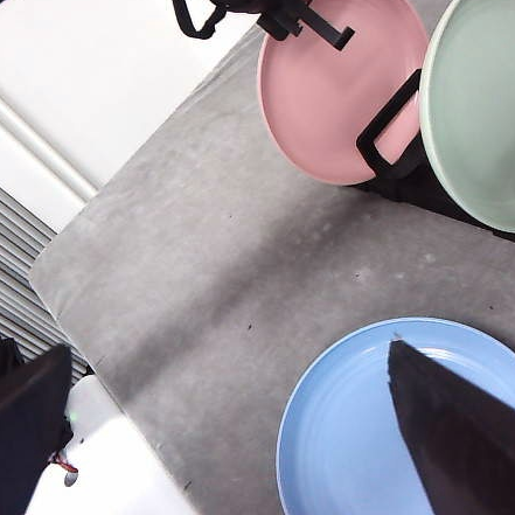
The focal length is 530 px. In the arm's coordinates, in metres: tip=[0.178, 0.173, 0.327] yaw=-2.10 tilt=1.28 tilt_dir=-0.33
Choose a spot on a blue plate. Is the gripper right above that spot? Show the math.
Blue plate: pixel (348, 420)
Going straight down, the gripper lands: below the image
Offset right in the image ≈ -0.077 m
Offset up in the image ≈ 0.145 m
Image right, in the arm's axes = (cos(yaw), sin(yaw)) = (cos(-2.10), sin(-2.10)) = (-0.505, -0.863)
Image up, in the arm's axes = (-sin(yaw), cos(yaw)) = (0.863, -0.505)
Move = offset right × image right + offset up × image up = -0.077 × (-0.505, -0.863) + 0.145 × (0.863, -0.505) = (0.164, -0.007) m
New position = tip + move = (0.178, 0.173) + (0.164, -0.007) = (0.342, 0.166) m
Length of the move = √(0.164² + (-0.007)²) = 0.164 m
Lined up (within 0.02 m)? 0.164 ≥ 0.02, so no
